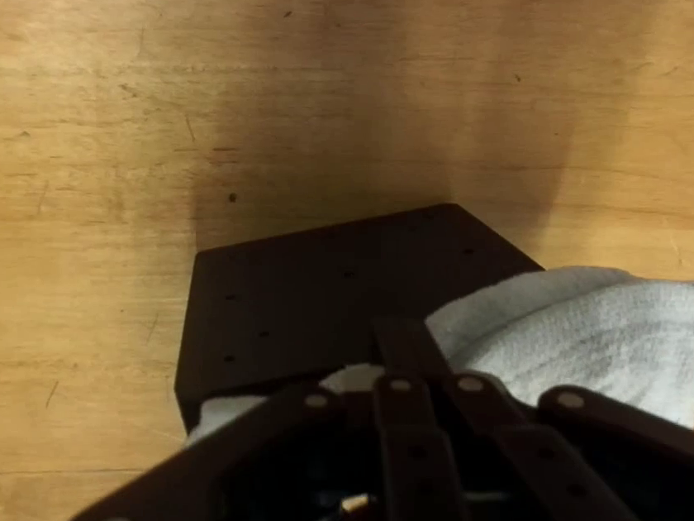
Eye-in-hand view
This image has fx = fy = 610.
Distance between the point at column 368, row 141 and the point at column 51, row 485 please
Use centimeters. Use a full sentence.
A string stretched from the point at column 368, row 141 to the point at column 51, row 485 would measure 26.3 cm.
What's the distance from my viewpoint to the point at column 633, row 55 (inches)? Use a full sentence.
In this image, the depth of the point at column 633, row 55 is roughly 12.2 in.
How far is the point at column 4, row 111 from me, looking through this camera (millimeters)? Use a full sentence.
The point at column 4, row 111 has a depth from the camera of 263 mm.
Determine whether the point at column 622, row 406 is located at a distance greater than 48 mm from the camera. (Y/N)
Y
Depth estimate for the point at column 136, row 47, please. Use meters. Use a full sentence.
The z-distance from the camera to the point at column 136, row 47 is 0.265 m.
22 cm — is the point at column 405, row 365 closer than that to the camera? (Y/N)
Y
